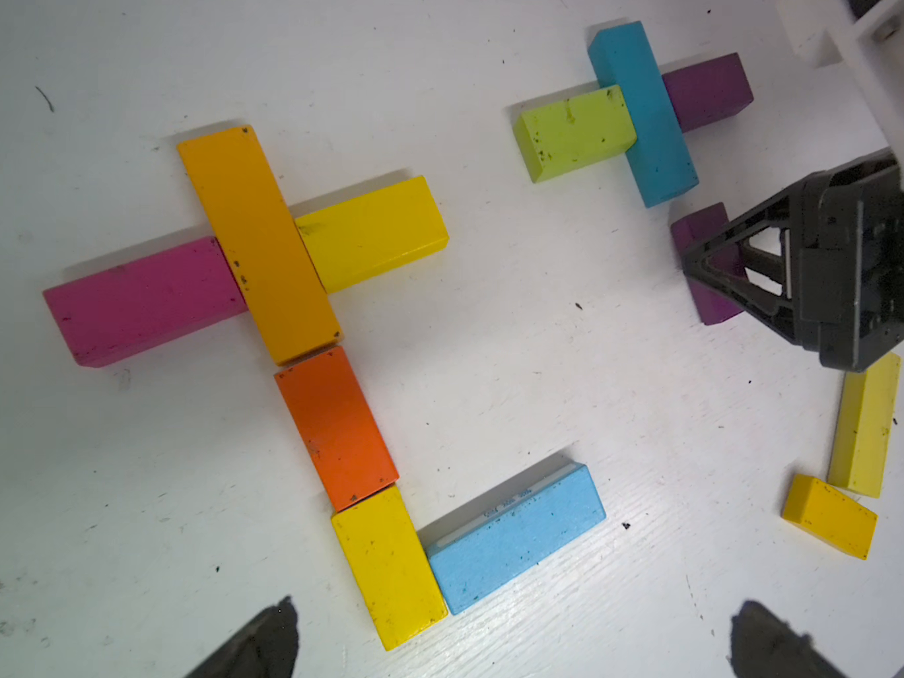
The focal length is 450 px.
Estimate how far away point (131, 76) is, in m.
0.19
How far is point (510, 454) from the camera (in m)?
0.23
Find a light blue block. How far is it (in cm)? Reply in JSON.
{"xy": [620, 51], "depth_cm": 24.2}
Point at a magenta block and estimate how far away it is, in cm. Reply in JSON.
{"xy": [140, 304], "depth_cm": 17.0}
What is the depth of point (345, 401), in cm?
19.1
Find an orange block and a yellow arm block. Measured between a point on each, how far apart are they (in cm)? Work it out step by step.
Orange block: pixel (320, 389), depth ~ 18.8 cm
Yellow arm block: pixel (382, 230), depth ~ 19.9 cm
Difference in the image plane ~ 7.0 cm
Depth difference = 19.9 - 18.8 = 1.1 cm
Straight-line distance = sqrt(difference in the image plane**2 + depth difference**2) = sqrt(7.0**2 + 1.1**2) = 7.1 cm
